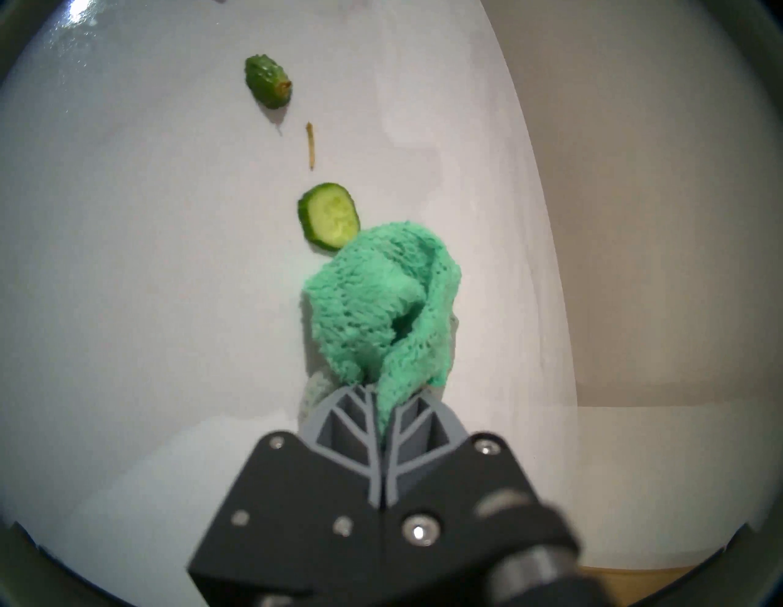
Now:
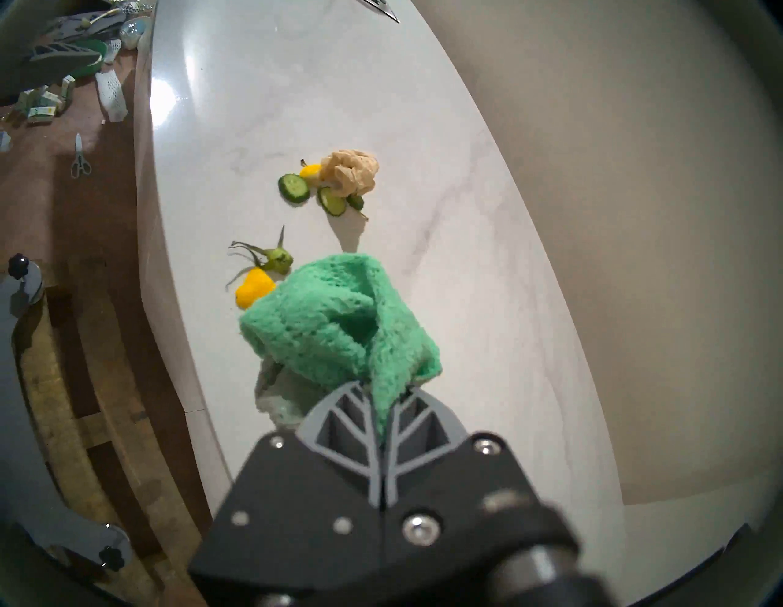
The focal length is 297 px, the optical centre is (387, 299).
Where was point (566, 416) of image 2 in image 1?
[540, 311]
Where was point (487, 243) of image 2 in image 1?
[462, 60]
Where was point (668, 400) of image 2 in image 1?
[630, 305]
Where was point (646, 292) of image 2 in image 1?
[625, 182]
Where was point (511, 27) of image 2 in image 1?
out of view
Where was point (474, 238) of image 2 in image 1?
[445, 41]
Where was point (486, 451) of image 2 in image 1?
on the gripper
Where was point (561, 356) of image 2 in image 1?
[537, 239]
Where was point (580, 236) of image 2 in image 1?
[560, 107]
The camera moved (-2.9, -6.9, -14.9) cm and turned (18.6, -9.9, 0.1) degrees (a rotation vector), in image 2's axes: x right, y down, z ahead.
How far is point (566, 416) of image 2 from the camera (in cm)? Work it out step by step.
Same point in image 1: (540, 311)
Lens distortion: too large to triangulate
Depth by eye ≈ 51.6 cm
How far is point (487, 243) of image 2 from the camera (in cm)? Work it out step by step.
Same point in image 1: (462, 60)
Lens distortion: too large to triangulate
Depth by eye ≈ 50.3 cm
